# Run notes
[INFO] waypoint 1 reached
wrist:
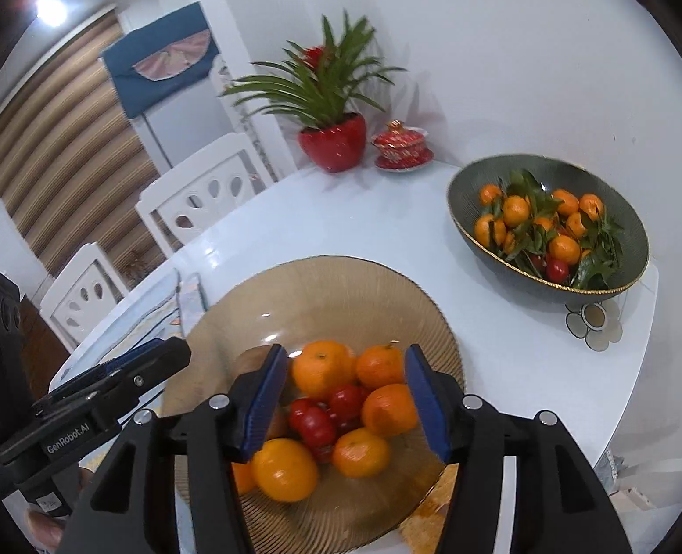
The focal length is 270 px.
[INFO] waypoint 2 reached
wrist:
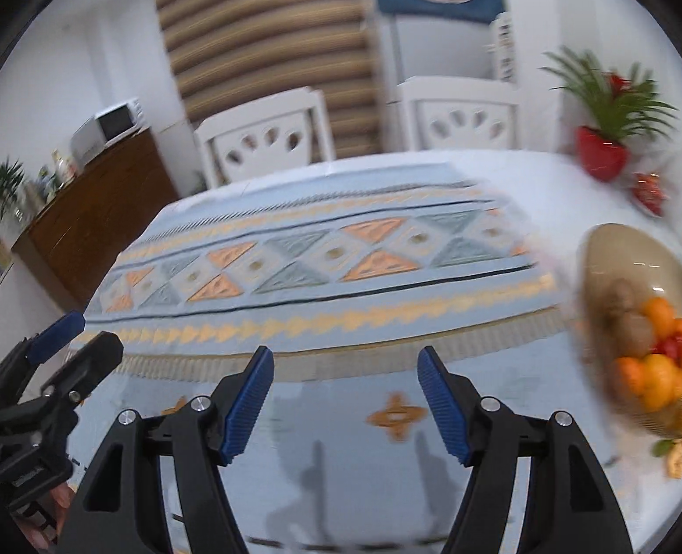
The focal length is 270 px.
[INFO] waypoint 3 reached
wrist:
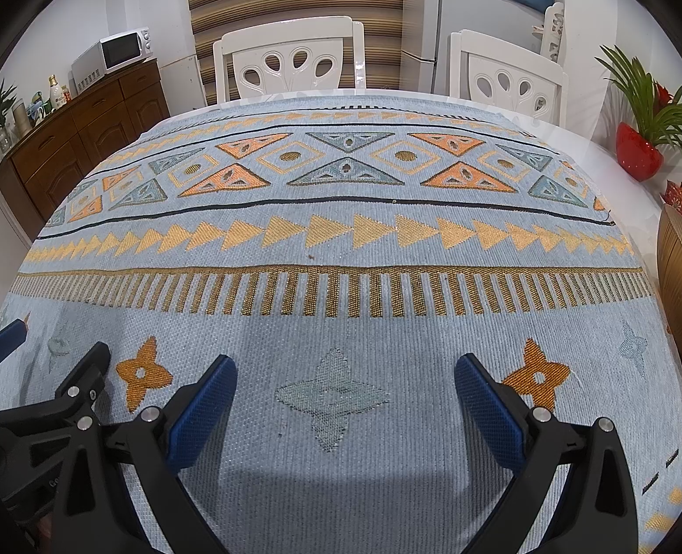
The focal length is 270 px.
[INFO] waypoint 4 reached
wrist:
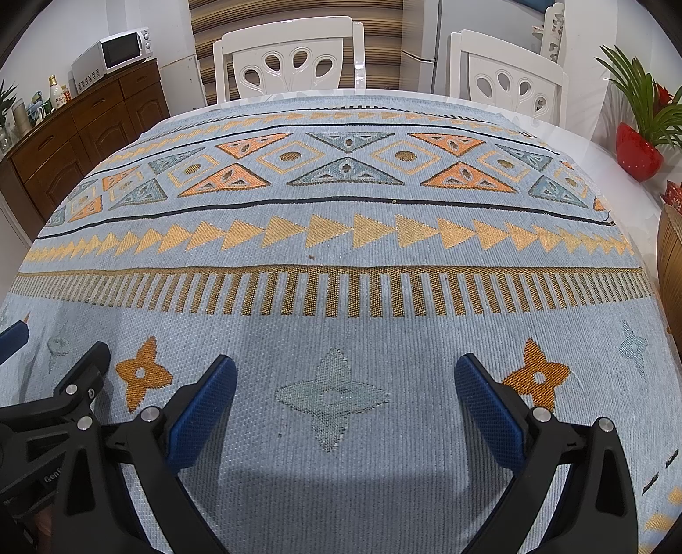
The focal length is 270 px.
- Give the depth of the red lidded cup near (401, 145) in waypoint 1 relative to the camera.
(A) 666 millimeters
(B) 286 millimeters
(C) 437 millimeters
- (C) 437 millimeters
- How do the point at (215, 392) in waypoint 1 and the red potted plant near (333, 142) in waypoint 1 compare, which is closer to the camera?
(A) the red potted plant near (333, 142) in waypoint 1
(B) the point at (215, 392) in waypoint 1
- (B) the point at (215, 392) in waypoint 1
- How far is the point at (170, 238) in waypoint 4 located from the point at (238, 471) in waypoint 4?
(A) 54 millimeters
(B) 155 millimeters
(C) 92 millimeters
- (B) 155 millimeters
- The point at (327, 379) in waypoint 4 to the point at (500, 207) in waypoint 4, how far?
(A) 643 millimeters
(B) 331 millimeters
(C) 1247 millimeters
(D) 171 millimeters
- (D) 171 millimeters
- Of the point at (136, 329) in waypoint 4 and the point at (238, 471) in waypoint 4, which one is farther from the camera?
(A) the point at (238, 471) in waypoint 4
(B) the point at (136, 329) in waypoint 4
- (B) the point at (136, 329) in waypoint 4
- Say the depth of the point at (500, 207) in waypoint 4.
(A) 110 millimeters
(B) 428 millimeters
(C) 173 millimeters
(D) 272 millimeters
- (C) 173 millimeters
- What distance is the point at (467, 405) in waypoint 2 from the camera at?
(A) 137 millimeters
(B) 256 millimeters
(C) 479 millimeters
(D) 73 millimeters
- (D) 73 millimeters
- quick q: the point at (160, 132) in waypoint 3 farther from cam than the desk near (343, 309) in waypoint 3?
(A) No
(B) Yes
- (B) Yes
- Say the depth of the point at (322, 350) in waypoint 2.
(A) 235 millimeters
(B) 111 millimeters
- (A) 235 millimeters
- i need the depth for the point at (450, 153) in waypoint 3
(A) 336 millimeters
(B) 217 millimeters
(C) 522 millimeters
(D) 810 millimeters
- (B) 217 millimeters
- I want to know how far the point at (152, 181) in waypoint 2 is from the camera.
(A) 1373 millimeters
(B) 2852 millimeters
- (A) 1373 millimeters
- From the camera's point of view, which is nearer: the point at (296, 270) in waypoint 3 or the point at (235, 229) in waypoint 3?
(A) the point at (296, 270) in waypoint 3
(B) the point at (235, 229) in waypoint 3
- (A) the point at (296, 270) in waypoint 3
